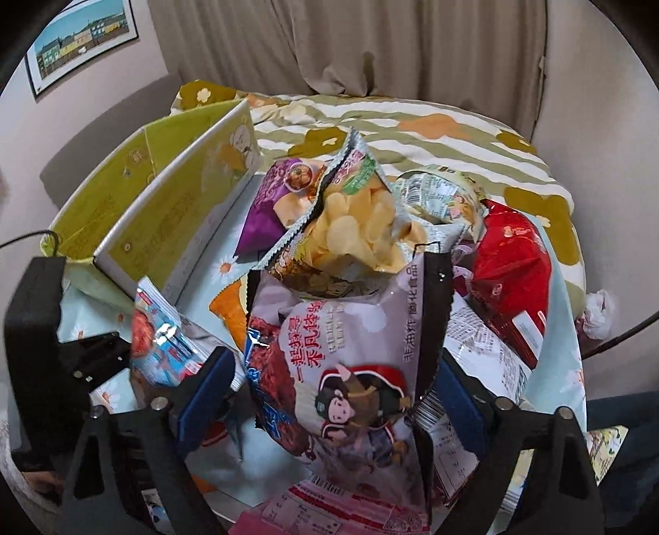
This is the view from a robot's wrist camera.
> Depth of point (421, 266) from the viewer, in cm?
8.4 centimetres.
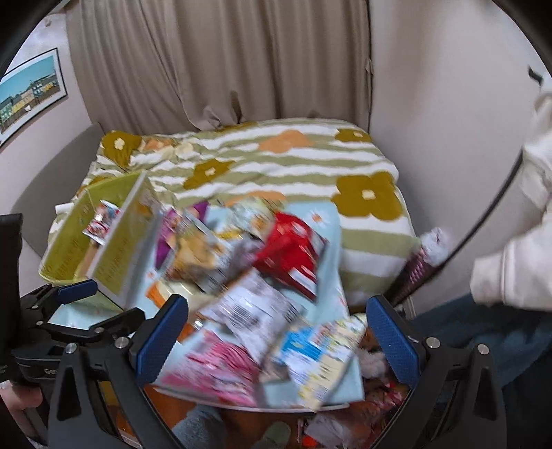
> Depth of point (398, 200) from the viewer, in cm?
66.8 centimetres.
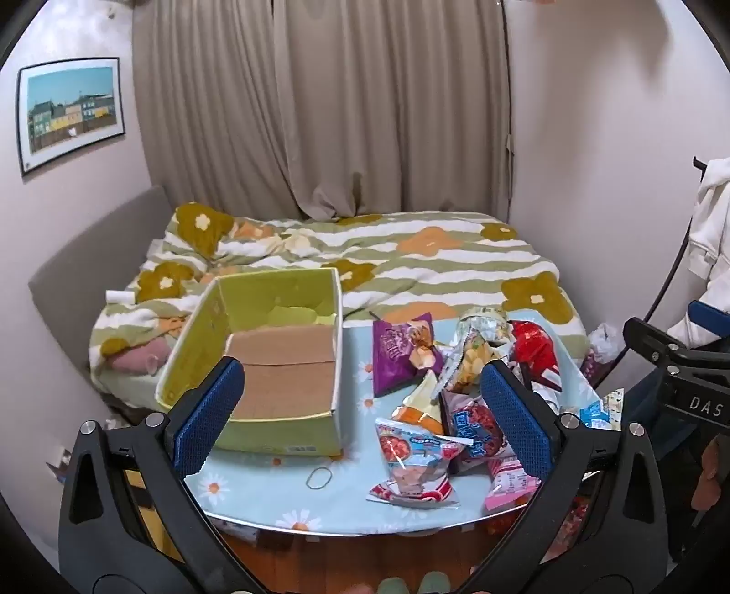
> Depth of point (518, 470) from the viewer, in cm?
22.9 centimetres.
